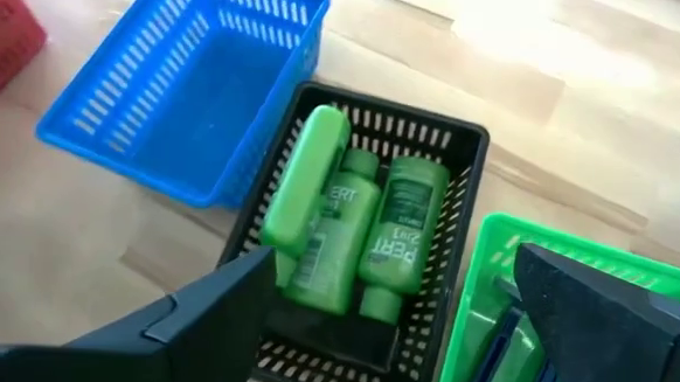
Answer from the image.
Q1. in gripper frame, up/down to the black basket at (353,362)? A rough figure will do.
A1. Down by 4 inches

Q2. Determine whether the black basket at (353,362) is positioned to the right of the gripper in the frame.
A2. No

Q3. Sighting down the gripper, is the bright green bottle at (291,220) within 1 inch of that line?
A3. No

Q4. Estimate the distance between the fingertips and the green basket at (506,231). A rough figure will do.
A4. Approximately 4 inches

Q5. what depth is the black basket at (353,362) at
A rough figure will do.
A5. Approximately 9 inches

Q6. Estimate depth: the bright green bottle at (291,220). A rough figure will do.
A6. Approximately 8 inches

